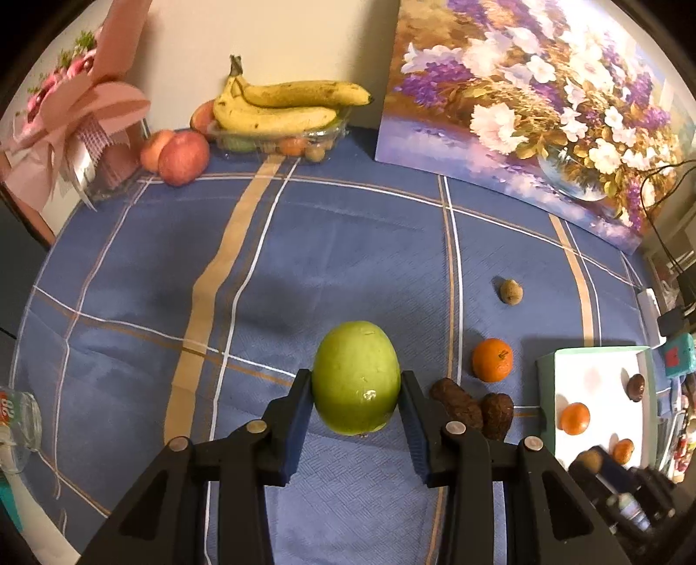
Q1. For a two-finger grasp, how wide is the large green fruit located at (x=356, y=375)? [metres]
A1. 0.037m

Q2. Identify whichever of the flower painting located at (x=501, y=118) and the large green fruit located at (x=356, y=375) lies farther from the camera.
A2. the flower painting

